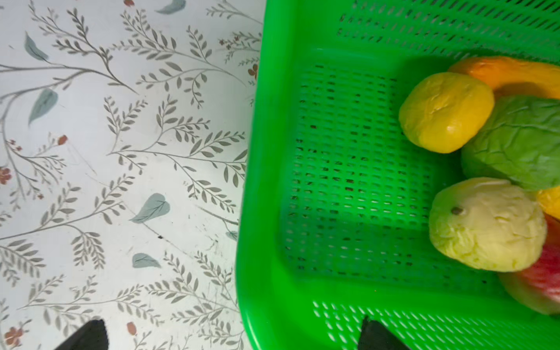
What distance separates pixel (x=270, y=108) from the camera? 13.3 cm
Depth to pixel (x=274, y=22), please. 14.0 cm
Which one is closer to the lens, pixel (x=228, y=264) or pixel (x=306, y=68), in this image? pixel (x=228, y=264)
